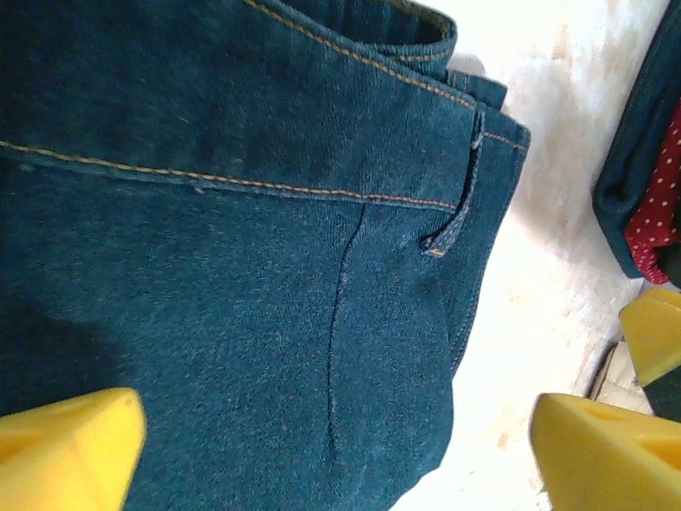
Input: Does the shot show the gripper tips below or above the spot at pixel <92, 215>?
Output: below
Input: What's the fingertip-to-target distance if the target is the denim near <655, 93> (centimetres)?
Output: 43 cm
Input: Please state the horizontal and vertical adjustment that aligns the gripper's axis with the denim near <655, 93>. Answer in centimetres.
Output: right by 28 cm / up by 4 cm
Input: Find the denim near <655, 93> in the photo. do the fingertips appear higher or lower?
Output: lower
